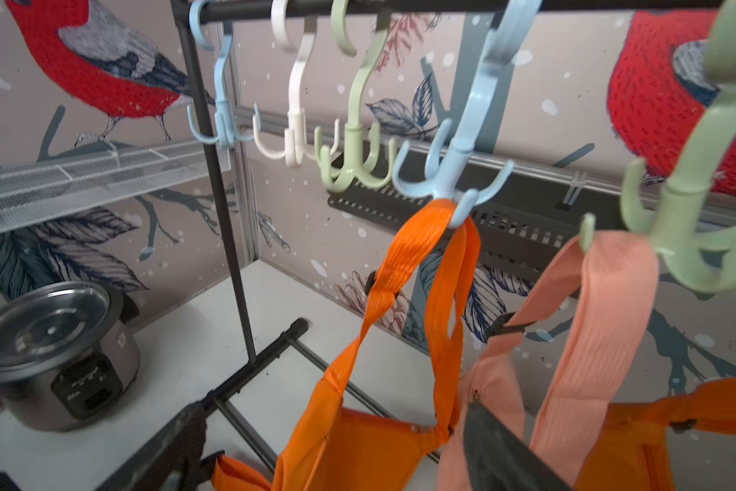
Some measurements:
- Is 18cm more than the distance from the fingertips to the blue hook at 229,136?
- no
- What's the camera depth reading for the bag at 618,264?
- Depth: 14.9cm.
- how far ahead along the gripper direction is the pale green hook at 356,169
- Roughly 18.8cm.
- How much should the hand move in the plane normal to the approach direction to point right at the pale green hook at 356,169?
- It's 1.8cm to the right and 3.7cm up.
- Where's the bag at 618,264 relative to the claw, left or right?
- I'd say right.
